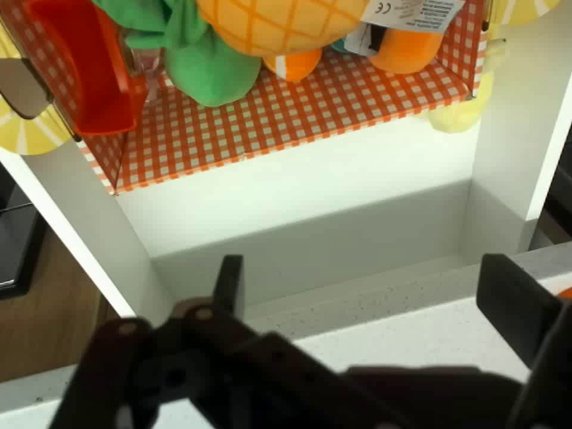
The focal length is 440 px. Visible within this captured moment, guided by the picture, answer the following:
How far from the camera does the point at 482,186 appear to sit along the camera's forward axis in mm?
468

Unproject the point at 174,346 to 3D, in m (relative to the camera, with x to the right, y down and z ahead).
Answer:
(-0.029, 0.034, 0.111)

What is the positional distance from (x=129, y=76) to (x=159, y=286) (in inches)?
10.24

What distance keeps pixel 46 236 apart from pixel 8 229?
0.044 metres

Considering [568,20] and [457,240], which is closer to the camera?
[568,20]

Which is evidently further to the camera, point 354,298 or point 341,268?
point 341,268

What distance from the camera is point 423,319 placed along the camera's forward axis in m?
0.360

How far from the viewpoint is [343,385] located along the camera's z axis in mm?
82

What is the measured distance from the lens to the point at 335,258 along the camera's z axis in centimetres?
53.4

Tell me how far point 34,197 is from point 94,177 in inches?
3.55

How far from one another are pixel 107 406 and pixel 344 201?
1.347ft

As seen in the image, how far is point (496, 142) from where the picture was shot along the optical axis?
1.385ft

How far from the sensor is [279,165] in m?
0.435

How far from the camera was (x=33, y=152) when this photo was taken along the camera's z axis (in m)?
0.248

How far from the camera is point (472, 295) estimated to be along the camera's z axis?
35.3cm

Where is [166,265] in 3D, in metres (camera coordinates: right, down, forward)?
(-0.136, 0.058, 0.492)

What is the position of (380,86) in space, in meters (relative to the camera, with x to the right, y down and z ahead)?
(0.076, -0.103, 0.354)

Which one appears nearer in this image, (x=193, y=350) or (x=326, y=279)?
(x=193, y=350)

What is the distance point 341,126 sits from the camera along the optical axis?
33.4 cm

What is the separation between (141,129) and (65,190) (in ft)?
0.251

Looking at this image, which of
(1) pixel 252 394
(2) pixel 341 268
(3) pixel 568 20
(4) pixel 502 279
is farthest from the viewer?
(2) pixel 341 268

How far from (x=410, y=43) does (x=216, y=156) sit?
0.166 m

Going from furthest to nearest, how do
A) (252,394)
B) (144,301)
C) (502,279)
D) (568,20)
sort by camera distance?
(144,301), (568,20), (502,279), (252,394)
